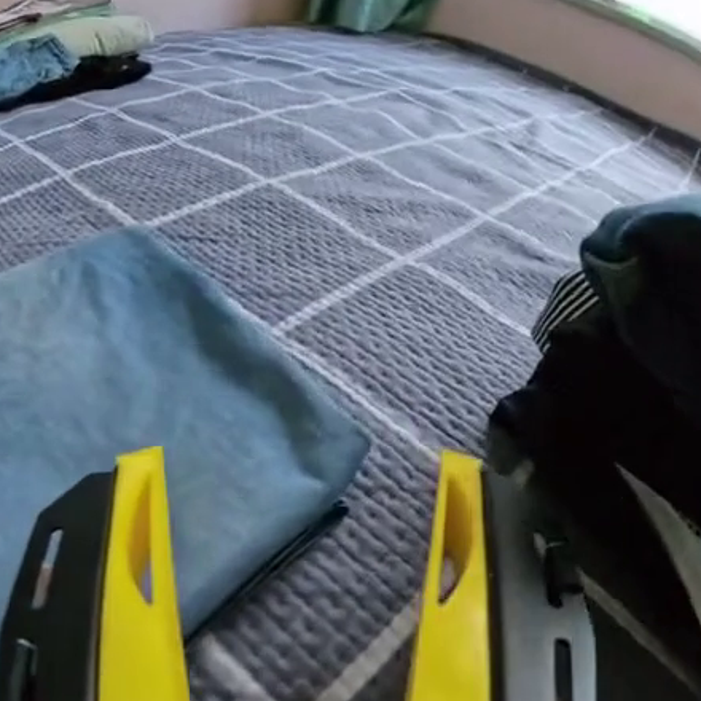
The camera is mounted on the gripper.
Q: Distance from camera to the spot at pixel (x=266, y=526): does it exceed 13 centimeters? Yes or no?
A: yes
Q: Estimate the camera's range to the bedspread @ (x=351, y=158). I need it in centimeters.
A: 57.5 centimeters
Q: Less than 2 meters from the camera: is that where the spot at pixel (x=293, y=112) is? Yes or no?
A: yes
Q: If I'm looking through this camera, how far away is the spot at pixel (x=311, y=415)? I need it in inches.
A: 9.0 inches
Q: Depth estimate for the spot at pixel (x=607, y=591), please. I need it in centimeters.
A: 20.8 centimeters
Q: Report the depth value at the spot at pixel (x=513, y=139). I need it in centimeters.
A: 81.5 centimeters
